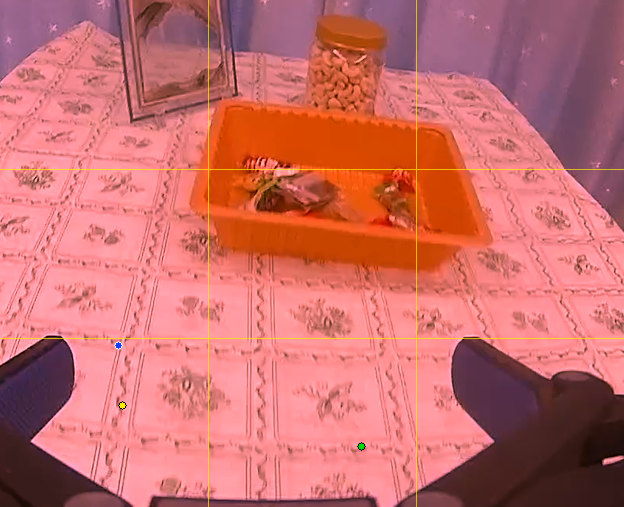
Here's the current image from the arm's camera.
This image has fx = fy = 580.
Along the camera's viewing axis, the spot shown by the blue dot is 42.8 cm out.
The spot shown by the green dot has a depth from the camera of 39.3 cm.
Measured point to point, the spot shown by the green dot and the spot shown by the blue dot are 19.8 cm apart.
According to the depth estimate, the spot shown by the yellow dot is 38.6 cm from the camera.
